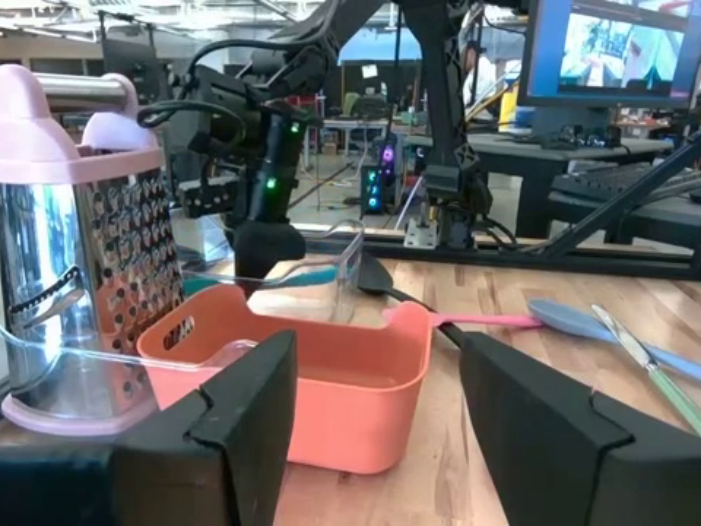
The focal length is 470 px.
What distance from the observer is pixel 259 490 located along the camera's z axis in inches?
2.94

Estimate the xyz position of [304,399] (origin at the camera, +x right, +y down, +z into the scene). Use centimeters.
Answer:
(-2.8, 8.1, 28.0)

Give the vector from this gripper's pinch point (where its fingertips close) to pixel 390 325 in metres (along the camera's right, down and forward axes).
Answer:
(0.026, 0.032, 0.289)

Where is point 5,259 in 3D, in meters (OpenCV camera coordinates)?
(-0.231, -0.002, 0.307)

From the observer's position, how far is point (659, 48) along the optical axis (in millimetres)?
1038

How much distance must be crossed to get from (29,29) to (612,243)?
480.4cm

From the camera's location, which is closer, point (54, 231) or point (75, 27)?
point (54, 231)

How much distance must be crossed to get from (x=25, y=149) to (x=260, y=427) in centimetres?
29.0

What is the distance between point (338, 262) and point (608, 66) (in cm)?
83.9

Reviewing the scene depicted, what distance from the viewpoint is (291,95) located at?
45.5 cm

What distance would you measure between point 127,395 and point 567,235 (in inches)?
24.39

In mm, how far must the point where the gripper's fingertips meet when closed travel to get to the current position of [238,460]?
52

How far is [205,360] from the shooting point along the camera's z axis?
1.284ft

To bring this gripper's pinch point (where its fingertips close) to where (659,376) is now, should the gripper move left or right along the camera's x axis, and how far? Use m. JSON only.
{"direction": "right", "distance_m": 0.250}

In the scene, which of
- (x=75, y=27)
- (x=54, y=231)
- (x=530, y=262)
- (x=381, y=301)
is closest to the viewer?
(x=54, y=231)

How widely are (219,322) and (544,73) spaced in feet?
2.795

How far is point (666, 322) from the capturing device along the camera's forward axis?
0.535 m

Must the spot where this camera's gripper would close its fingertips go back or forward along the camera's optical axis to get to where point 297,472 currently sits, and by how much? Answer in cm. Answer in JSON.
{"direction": "forward", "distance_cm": 18.9}

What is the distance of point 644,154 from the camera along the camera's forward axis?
3.429ft

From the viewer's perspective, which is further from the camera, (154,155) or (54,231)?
(154,155)

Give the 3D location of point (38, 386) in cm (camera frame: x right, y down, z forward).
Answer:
(-21.9, 8.7, 32.2)

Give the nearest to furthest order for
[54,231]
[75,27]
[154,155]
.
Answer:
[54,231] → [154,155] → [75,27]

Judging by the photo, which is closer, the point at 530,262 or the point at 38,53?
the point at 530,262

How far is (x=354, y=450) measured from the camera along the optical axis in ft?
0.949

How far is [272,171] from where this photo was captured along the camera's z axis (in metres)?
0.467

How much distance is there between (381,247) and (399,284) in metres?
0.107

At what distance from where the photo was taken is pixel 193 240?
0.609m
